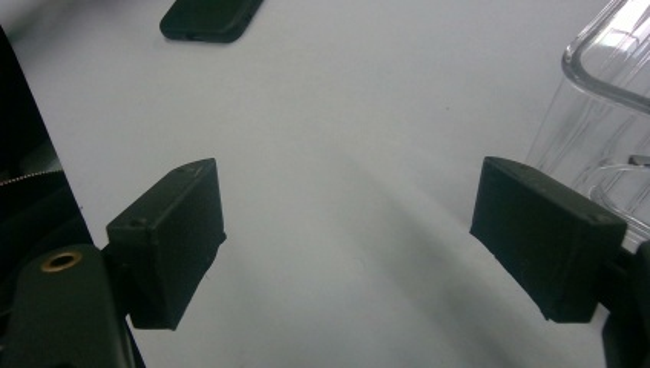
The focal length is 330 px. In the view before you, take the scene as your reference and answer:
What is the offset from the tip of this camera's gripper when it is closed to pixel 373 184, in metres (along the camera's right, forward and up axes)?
(0.015, 0.048, 0.006)

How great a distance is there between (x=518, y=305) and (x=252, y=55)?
20.9 centimetres

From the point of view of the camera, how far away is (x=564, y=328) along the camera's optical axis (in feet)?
0.375

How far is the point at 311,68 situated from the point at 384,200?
101 millimetres

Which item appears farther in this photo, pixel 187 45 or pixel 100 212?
pixel 187 45

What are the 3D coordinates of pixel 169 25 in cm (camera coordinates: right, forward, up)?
(-12.0, 25.7, 12.3)

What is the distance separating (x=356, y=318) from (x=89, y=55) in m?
0.315

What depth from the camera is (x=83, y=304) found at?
0.183ft

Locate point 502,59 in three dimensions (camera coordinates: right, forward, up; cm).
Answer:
(9.2, 17.2, 6.5)

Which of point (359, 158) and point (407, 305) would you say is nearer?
point (407, 305)

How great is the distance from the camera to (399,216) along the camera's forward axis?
14.9 centimetres

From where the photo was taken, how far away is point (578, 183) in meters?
0.133

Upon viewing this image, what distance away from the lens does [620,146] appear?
0.445ft

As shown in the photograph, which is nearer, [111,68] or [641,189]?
[641,189]

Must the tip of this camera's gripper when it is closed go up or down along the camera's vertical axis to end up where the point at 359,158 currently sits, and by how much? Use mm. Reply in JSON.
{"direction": "up", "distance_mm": 19}

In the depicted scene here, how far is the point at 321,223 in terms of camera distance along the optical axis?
159mm

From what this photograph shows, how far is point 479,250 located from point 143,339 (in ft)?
0.518

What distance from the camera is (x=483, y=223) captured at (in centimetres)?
9.7

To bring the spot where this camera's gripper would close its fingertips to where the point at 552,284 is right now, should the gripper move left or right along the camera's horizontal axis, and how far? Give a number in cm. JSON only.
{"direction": "right", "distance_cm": 4.1}

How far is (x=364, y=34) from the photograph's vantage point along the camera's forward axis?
0.208 metres

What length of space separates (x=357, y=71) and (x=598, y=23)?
0.393 ft

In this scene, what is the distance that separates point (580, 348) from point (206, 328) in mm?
146

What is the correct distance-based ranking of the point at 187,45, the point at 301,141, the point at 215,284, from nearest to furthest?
the point at 215,284
the point at 301,141
the point at 187,45

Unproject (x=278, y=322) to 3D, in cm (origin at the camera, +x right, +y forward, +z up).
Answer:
(-2.0, 14.3, -6.0)

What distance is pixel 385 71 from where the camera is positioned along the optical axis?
7.46 inches

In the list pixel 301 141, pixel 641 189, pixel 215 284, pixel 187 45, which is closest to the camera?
pixel 641 189

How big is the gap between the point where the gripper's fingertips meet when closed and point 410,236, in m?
0.045
